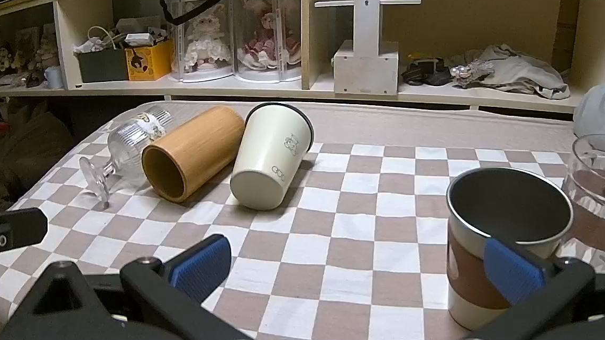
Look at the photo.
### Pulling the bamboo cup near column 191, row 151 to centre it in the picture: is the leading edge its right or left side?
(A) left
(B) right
B

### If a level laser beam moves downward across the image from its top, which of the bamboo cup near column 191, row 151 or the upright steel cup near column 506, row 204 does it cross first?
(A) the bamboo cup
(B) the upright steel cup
A

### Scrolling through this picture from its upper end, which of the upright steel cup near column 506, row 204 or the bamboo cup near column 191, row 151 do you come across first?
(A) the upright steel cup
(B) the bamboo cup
B

